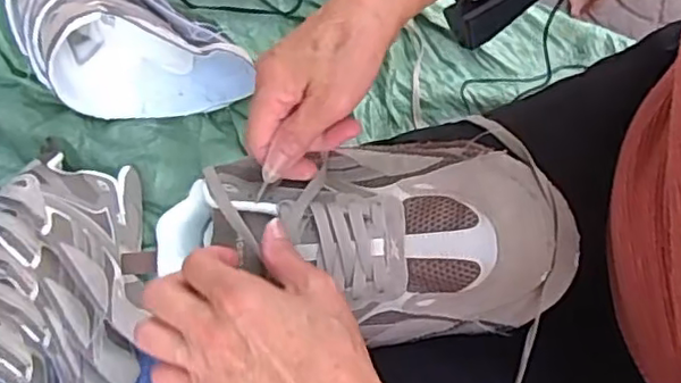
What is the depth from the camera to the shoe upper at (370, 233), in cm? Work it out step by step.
Opposite edges: (157, 276), (571, 214)
Actual size across the line of sight ≈ 27.0 cm
Size in pixels = √((571 - 157)² + (276 - 214)²) = 419 px
Focal length ≈ 690 px
Depth = focal length · actual size / size in pixels = 690 · 27.0 / 419 = 44.5 cm
